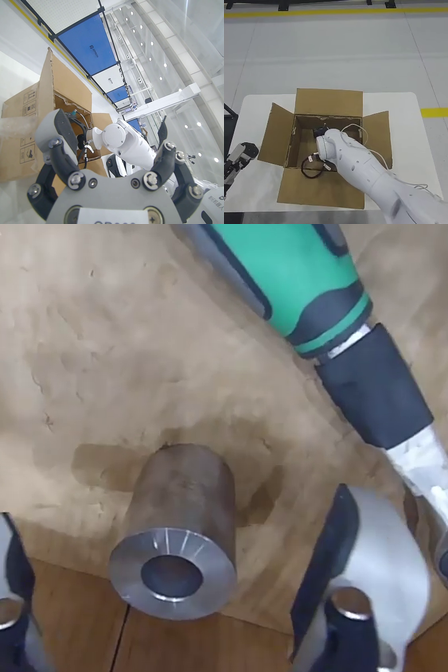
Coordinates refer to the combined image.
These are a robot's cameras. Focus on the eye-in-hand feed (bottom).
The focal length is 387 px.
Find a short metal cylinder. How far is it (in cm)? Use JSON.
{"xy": [174, 511], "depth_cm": 11.6}
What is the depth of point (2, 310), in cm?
12.4
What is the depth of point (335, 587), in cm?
8.5
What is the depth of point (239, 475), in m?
0.151
